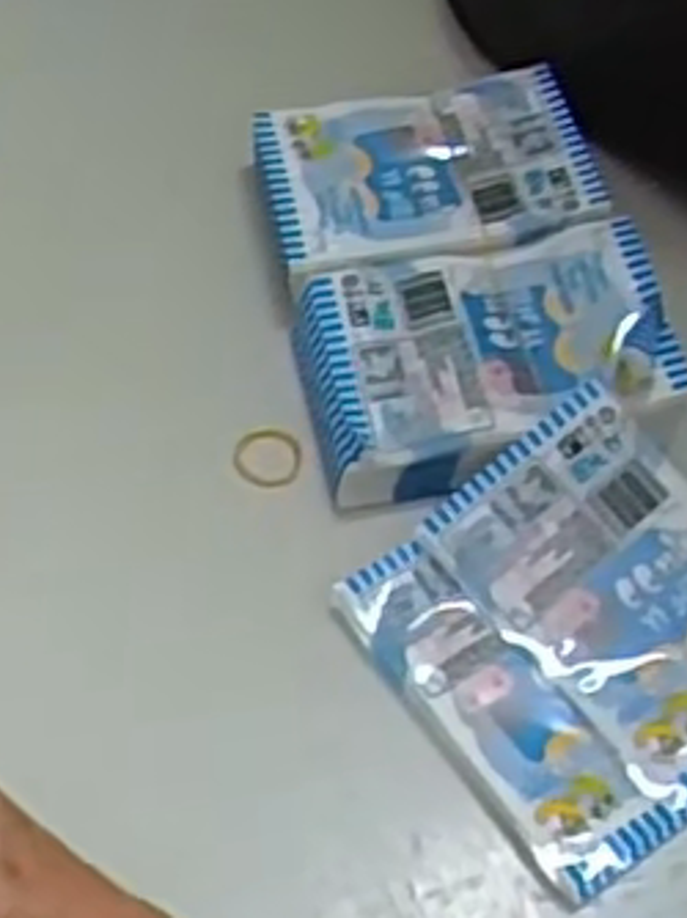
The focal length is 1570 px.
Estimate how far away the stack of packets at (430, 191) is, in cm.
51.9
